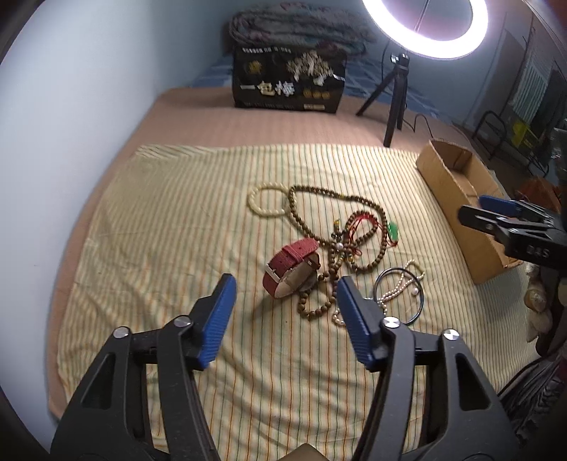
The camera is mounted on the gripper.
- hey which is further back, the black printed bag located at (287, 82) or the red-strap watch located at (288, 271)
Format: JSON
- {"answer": "black printed bag"}
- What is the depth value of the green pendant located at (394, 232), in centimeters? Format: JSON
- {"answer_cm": 26.2}
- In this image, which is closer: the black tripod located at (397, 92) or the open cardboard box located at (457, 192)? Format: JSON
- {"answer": "open cardboard box"}
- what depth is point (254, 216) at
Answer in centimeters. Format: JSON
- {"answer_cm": 26.2}
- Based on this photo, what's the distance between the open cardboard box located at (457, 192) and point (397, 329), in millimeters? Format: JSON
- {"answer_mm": 297}
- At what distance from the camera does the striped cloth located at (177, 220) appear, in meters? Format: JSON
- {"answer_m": 0.247}
